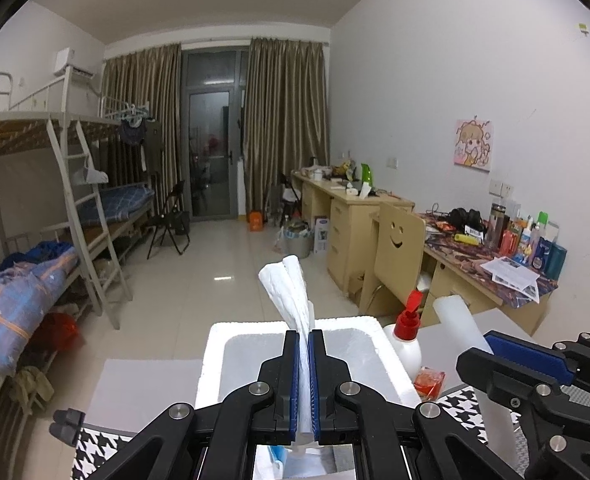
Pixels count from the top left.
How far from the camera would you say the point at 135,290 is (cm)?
189 centimeters.
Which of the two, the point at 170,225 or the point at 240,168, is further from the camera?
The point at 240,168.
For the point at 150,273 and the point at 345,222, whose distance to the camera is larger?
The point at 150,273.
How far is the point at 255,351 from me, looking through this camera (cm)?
24 centimeters.
